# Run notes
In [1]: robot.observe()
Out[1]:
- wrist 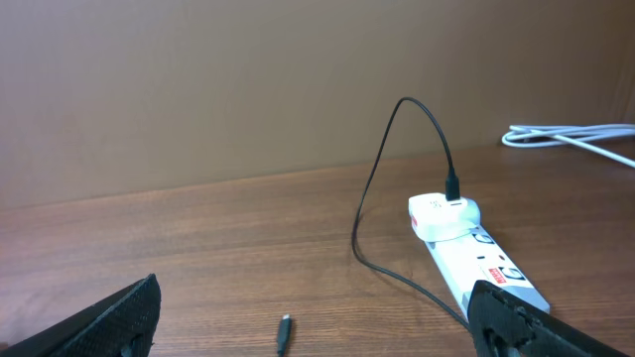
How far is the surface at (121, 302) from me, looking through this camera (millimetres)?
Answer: 76 mm
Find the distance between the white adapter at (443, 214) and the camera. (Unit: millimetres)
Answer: 336 mm
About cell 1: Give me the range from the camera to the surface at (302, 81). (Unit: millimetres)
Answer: 564 mm
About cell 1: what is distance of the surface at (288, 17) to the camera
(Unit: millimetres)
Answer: 518 mm
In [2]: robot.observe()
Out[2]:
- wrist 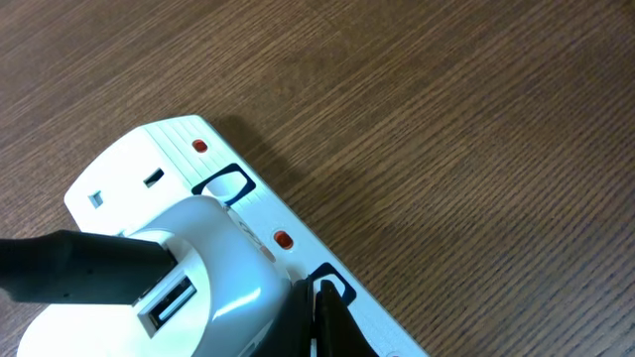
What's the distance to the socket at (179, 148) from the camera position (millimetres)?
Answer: 132 mm
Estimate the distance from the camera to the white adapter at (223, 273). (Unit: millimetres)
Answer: 76 mm
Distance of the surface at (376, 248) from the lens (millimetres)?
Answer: 127 mm
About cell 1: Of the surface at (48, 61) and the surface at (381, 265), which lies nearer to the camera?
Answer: the surface at (381, 265)
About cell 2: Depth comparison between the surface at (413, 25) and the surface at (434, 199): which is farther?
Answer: the surface at (413, 25)
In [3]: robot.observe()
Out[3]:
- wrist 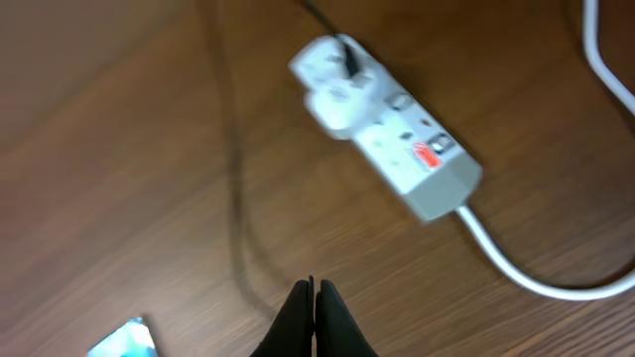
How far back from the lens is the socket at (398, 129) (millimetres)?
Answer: 283 mm
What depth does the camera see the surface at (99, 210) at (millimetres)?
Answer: 380 mm
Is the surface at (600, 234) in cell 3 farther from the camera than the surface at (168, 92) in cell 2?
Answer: yes
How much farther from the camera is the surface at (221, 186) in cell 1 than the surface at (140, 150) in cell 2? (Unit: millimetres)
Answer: 502 mm
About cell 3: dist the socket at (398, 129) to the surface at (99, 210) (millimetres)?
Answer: 353 mm
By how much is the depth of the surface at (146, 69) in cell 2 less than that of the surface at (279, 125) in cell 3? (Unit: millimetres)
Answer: 165 mm
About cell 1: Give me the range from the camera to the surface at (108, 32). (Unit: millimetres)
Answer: 536 mm
